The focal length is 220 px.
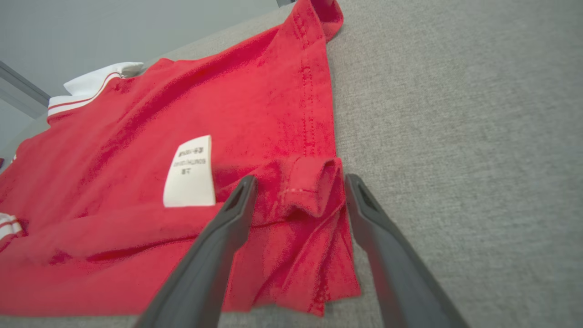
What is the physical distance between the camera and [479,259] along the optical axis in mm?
81

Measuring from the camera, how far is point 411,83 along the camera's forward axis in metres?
0.131

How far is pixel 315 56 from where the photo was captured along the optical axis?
144 mm

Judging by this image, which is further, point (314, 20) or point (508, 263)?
point (314, 20)

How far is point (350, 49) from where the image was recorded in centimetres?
16.7

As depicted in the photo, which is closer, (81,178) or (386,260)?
(386,260)

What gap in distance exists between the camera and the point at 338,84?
0.150 meters

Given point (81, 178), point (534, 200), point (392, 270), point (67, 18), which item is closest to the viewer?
point (392, 270)

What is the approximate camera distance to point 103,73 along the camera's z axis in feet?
0.949

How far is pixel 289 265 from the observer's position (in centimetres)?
9.3

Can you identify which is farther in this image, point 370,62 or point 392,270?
point 370,62

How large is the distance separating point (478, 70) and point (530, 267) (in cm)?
10.1

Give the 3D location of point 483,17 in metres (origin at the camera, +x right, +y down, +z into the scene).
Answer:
(0.128, -0.098, 0.143)

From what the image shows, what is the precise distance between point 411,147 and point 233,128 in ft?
0.347

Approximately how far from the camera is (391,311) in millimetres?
60

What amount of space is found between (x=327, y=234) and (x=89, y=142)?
0.237m

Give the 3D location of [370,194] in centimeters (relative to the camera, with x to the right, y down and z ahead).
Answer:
(3.2, 1.3, 9.1)

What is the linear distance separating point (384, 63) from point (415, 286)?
136 millimetres

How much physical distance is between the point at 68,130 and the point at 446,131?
0.356 m

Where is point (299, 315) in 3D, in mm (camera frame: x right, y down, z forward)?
(3, 62, 91)

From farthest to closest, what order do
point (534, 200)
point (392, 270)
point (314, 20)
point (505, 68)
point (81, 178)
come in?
point (81, 178) → point (314, 20) → point (505, 68) → point (534, 200) → point (392, 270)

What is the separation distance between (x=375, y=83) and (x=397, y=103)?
0.022 m

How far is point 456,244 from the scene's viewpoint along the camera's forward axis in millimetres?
86
